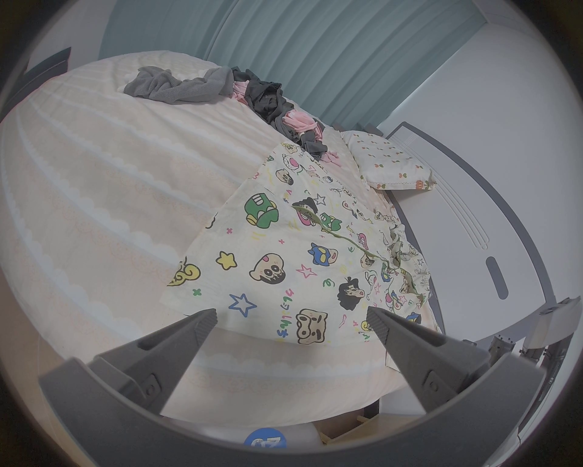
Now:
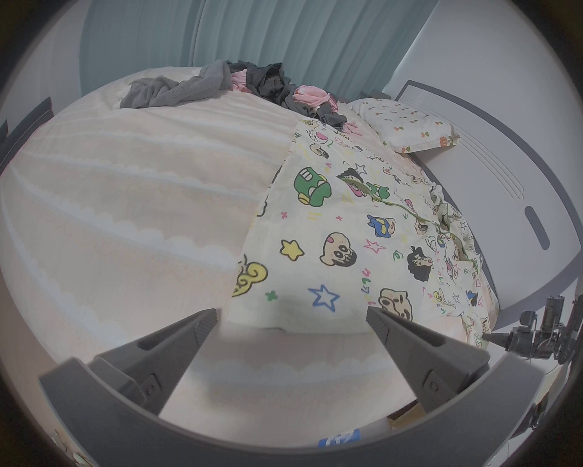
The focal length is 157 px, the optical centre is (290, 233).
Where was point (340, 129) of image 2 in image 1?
[318, 157]
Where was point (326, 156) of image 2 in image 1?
[290, 183]
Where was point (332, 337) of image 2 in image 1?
[242, 338]
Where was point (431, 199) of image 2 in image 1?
[390, 236]
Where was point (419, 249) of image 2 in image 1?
[355, 280]
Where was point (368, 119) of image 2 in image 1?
[353, 151]
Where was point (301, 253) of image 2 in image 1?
[235, 265]
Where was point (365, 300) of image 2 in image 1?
[281, 314]
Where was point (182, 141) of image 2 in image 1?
[165, 144]
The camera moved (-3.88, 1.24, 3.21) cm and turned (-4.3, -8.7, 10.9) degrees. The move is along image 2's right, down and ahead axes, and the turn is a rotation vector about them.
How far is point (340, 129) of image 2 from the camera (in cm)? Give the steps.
Same point in image 1: (318, 157)
Lens distortion: too large to triangulate
Depth: about 37.9 cm
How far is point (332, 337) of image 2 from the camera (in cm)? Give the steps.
Same point in image 1: (242, 338)
Lens distortion: too large to triangulate
Depth: about 10.6 cm
